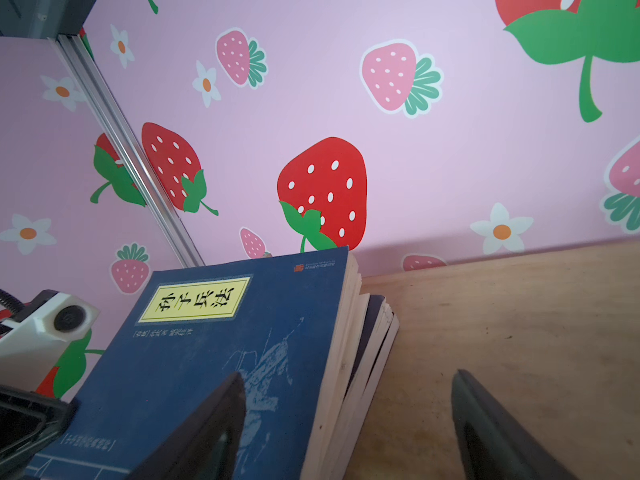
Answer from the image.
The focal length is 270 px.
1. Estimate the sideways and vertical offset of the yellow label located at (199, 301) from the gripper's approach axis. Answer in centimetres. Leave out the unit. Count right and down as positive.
-11.2, 4.8
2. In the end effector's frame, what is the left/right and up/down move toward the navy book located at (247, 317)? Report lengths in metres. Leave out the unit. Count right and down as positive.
-0.065, 0.039
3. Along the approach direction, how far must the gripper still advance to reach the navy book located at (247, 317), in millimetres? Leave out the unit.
76
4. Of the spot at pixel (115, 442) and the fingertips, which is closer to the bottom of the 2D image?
the spot at pixel (115, 442)
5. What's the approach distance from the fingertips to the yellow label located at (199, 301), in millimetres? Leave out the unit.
102
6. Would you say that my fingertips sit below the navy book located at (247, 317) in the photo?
yes
